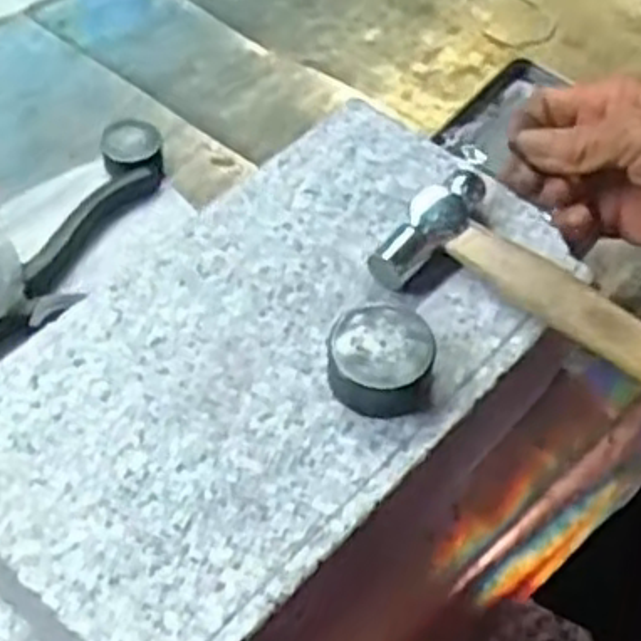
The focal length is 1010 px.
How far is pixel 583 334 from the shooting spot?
379 mm

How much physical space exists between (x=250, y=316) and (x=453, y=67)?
27.5 cm

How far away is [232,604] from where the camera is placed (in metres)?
0.327

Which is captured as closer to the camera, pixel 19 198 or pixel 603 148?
pixel 603 148

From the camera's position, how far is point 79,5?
25.07 inches

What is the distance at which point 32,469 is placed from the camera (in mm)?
357

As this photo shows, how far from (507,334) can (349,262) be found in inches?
2.76

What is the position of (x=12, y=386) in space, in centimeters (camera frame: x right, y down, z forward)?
(-11.2, 2.5, 37.8)

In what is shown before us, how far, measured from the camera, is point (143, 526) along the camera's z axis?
0.344 metres

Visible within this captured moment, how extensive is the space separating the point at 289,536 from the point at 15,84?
368mm

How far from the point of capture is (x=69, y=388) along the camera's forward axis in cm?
37.7

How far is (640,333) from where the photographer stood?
372mm

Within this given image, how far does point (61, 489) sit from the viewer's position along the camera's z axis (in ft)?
1.157

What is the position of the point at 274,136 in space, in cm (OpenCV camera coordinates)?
(-2.5, -10.2, 57.0)

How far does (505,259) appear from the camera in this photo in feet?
1.298

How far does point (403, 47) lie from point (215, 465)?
1.143ft

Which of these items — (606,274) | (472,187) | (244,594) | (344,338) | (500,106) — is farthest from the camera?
(500,106)

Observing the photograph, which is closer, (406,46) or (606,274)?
(606,274)

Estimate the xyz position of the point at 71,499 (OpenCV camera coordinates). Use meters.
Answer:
(-0.085, 0.061, 0.350)

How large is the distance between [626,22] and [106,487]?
454mm

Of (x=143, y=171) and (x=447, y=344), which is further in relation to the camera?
(x=143, y=171)

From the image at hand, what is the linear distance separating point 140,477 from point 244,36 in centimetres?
35.5

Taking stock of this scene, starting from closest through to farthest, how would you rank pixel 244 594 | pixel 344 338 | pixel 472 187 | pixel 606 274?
pixel 244 594 → pixel 344 338 → pixel 472 187 → pixel 606 274
